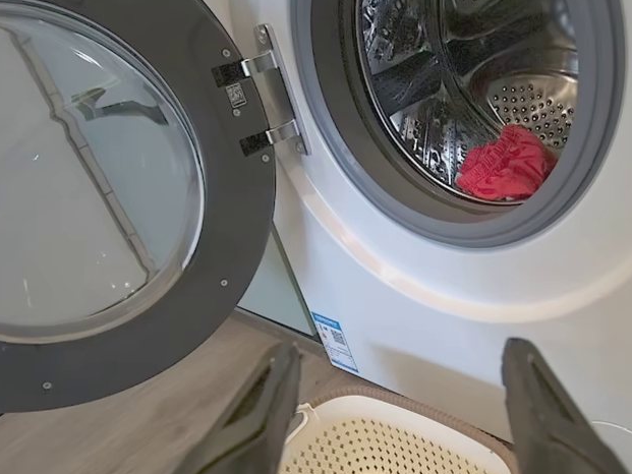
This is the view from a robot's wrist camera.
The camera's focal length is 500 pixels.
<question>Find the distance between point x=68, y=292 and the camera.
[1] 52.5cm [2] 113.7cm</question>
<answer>1</answer>
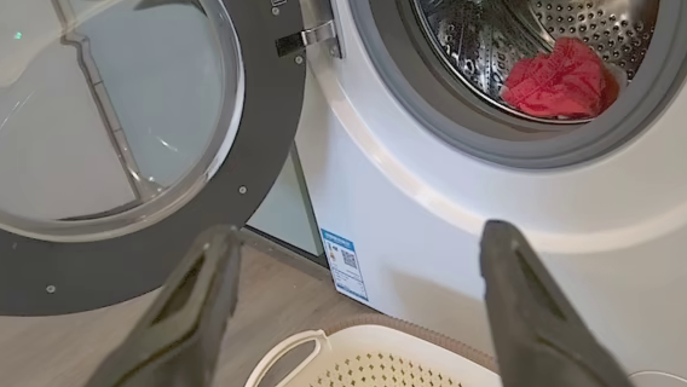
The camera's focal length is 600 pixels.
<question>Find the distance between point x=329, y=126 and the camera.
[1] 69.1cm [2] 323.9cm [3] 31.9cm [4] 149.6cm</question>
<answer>1</answer>
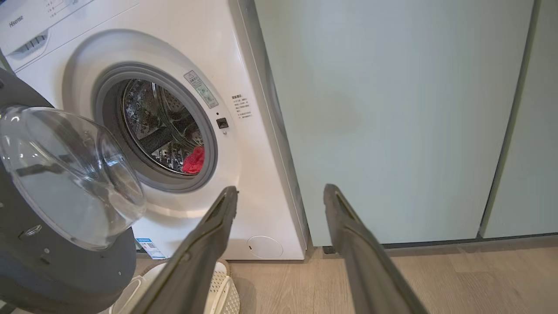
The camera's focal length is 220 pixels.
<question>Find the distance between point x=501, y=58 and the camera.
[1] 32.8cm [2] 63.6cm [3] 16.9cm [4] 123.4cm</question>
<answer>1</answer>
